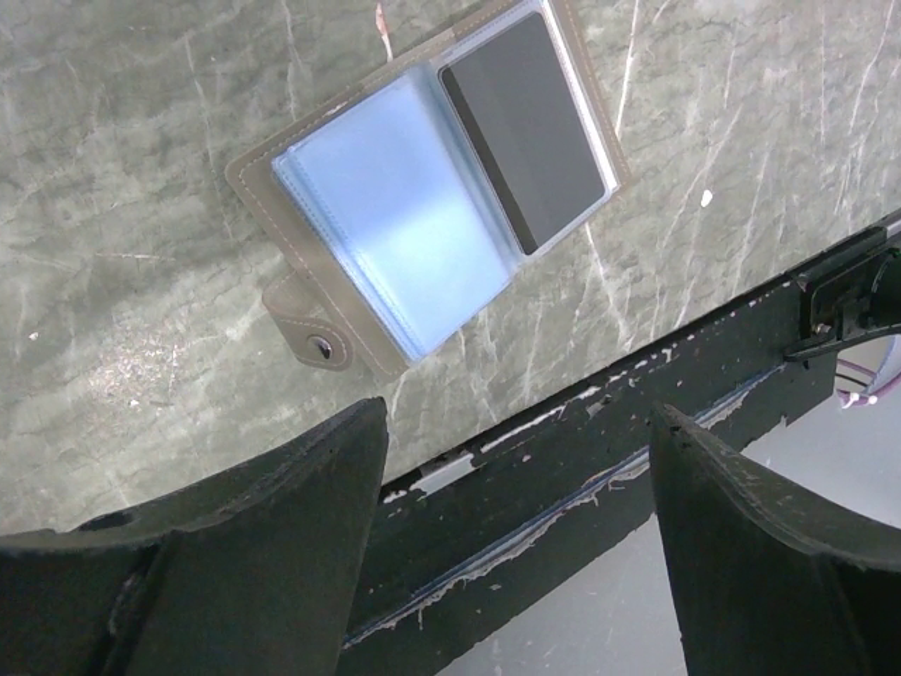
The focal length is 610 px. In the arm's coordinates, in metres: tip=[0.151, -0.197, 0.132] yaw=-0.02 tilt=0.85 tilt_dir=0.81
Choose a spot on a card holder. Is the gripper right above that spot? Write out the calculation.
Card holder: at (424, 197)
Where the gripper would land: (346, 315)
Error right in the image ~ 0.032 m
Error up in the image ~ 0.044 m
Image right, in the arm's axes = (cos(yaw), sin(yaw)) = (cos(-0.02), sin(-0.02)) = (1.000, -0.020)
Image up, in the arm's axes = (-sin(yaw), cos(yaw)) = (0.020, 1.000)
Move = error right * image right + error up * image up = 0.032 * (1.000, -0.020) + 0.044 * (0.020, 1.000) = (0.033, 0.043) m
New position = tip + move = (0.151, -0.197) + (0.033, 0.043) = (0.184, -0.154) m
Length of the move = sqrt(0.033**2 + 0.043**2) = 0.054 m
Lined up (within 0.02 m)? 0.054 >= 0.02, so no
